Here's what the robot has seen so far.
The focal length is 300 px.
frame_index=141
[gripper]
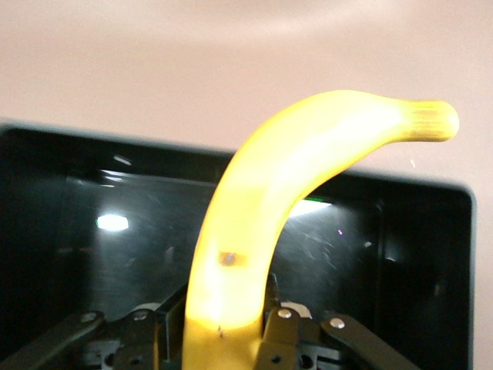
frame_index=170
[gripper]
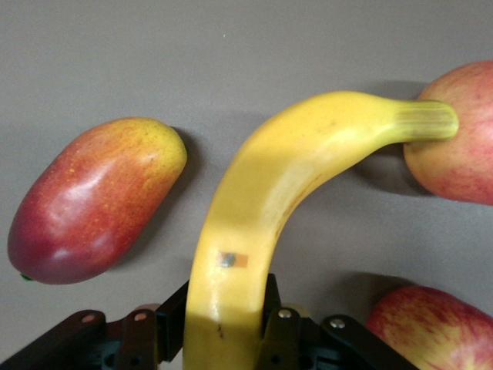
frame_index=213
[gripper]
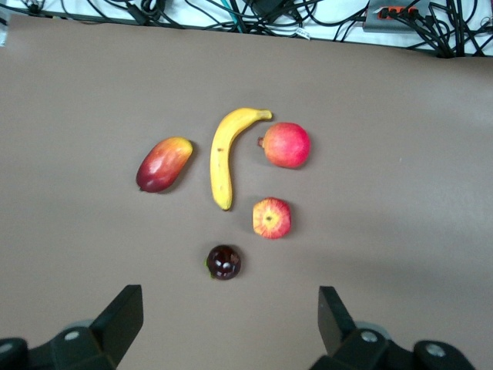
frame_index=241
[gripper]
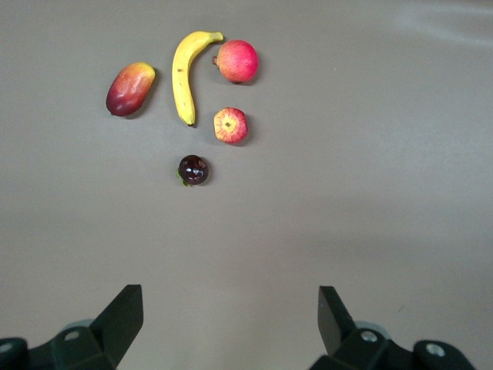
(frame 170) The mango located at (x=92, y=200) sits 15.6 centimeters from the camera.
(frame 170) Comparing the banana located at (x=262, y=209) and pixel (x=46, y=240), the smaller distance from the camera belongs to the banana located at (x=262, y=209).
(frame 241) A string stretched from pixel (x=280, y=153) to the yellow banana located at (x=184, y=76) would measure 24.6 centimeters.
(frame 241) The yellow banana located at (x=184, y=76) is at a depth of 58.1 centimeters.
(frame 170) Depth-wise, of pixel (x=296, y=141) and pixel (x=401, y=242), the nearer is pixel (x=296, y=141).
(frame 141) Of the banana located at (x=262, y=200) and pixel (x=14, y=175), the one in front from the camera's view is the banana located at (x=262, y=200).
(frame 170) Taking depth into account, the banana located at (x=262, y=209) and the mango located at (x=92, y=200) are 9.5 centimeters apart.
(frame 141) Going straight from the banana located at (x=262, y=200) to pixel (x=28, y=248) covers 20.7 centimeters.
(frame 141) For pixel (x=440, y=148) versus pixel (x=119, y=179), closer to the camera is pixel (x=119, y=179).
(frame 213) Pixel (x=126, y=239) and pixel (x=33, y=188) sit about 23.1 centimeters from each other.
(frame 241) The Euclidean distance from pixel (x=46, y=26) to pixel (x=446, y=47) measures 82.5 centimeters.
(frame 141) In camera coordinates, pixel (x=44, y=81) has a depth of 28.2 centimeters.
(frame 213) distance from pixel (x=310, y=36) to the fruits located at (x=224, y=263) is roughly 43.2 centimeters
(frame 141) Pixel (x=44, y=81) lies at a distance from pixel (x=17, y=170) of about 12.8 centimeters.
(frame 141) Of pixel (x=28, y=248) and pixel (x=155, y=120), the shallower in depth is pixel (x=28, y=248).
